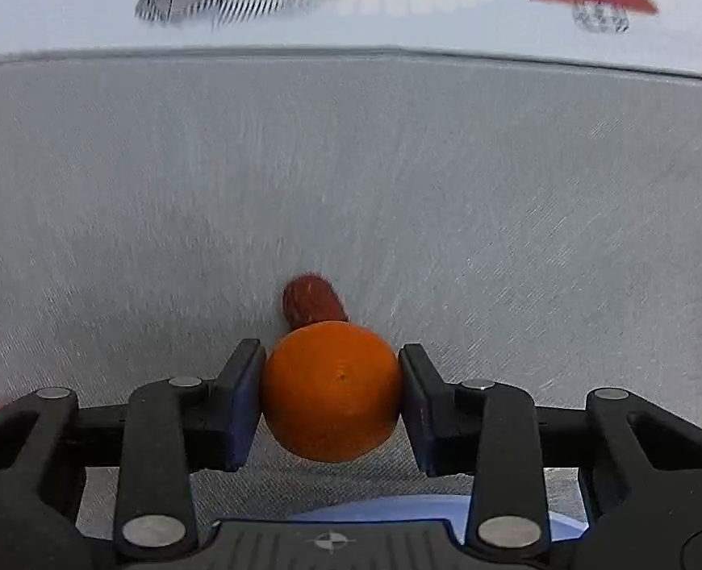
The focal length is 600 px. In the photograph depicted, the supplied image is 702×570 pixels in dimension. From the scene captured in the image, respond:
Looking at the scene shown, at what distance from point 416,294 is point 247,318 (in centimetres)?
6.6

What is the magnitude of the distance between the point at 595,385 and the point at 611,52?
0.623ft

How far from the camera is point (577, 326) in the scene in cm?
22.1

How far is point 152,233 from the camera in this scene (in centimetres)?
25.0

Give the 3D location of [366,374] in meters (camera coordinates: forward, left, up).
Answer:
(0.127, -0.003, -0.019)

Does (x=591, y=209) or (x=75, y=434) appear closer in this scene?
(x=75, y=434)

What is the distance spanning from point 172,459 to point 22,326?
19.1 cm

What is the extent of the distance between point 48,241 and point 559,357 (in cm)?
22.1

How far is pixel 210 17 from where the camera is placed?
31.6cm

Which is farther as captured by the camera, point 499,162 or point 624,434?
point 499,162

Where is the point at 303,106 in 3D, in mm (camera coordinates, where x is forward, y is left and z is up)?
(280, 23, 85)

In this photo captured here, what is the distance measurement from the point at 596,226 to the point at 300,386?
16.9 centimetres

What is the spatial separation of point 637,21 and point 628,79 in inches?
2.16

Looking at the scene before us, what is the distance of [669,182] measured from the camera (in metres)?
0.250

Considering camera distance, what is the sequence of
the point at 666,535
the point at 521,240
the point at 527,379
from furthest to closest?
the point at 521,240, the point at 527,379, the point at 666,535

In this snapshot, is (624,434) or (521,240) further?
(521,240)

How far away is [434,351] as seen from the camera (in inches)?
8.71

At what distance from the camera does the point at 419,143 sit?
267mm

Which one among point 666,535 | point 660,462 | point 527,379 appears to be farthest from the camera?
point 527,379

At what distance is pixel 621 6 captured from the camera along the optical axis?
1.011 feet

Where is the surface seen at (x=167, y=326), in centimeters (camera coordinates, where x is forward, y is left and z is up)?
(22.9, 7.1, -1.7)

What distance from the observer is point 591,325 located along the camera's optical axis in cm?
22.2

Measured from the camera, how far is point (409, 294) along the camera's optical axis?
0.233 metres
